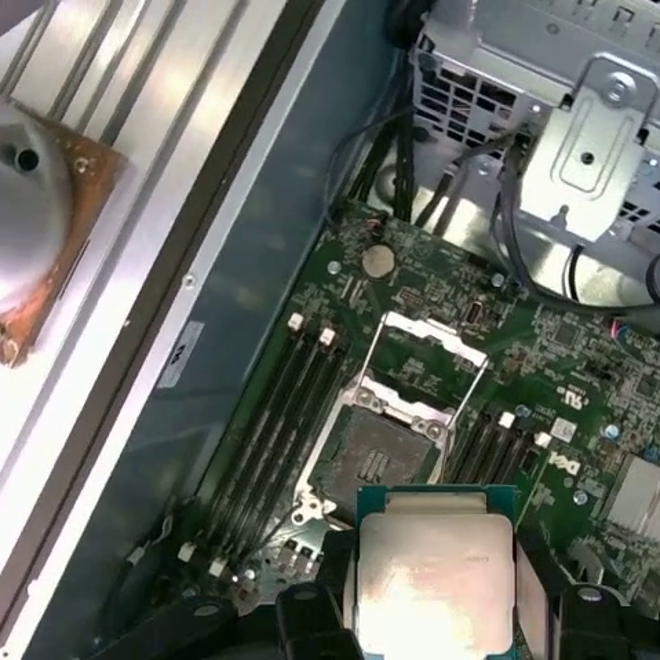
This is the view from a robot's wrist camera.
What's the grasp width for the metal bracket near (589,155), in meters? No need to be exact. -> Maybe 0.05 meters.
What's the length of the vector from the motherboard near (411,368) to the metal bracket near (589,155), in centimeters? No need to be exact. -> approx 15 centimeters
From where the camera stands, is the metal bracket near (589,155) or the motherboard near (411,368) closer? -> Closer: the metal bracket
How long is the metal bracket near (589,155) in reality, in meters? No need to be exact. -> Roughly 0.08 meters at its longest.
